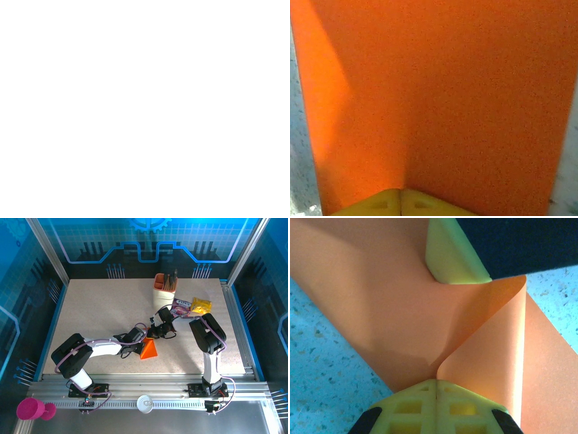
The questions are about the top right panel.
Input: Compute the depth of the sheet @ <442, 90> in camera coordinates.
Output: It's roughly 7.3 centimetres from the lens.
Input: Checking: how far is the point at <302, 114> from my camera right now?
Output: The depth is 13.8 centimetres.
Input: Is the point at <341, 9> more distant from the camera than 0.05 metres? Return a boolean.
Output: true
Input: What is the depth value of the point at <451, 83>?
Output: The camera is 7.1 centimetres from the point at <451, 83>.
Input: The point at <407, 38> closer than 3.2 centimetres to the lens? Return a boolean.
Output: false
